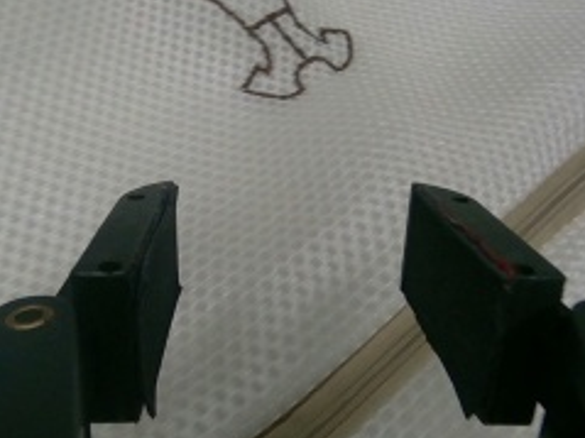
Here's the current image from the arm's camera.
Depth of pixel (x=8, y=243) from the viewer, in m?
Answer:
0.140 m
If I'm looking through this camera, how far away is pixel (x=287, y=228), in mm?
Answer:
156 mm
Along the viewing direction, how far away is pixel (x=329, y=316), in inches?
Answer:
5.7 in
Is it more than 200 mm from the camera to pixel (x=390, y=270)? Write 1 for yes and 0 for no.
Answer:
0
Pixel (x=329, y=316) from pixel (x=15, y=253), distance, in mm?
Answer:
87 mm
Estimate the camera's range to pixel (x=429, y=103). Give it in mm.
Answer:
191 mm
